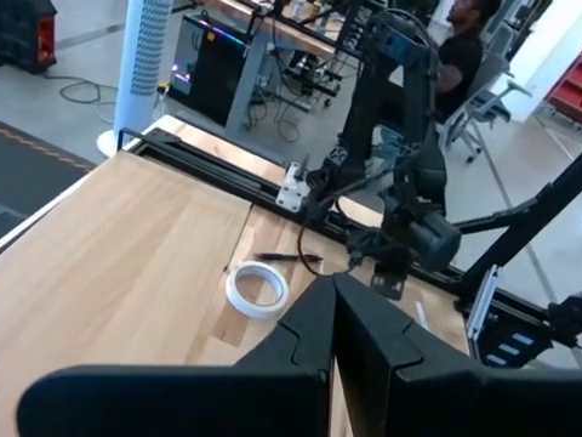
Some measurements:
From the lens, point (386, 35) is about 61.1 centimetres away.
From the lens, point (142, 92) is about 181.1 centimetres away.
From the lens, point (256, 301) is about 62.4 centimetres away.
From the lens, point (275, 58) is about 229.7 centimetres away.
From the lens, point (441, 372) is about 5.6 centimetres away.
From the lens, point (399, 233) is about 61.1 centimetres away.
The z-distance from the camera to point (541, 121) is 505.8 centimetres.
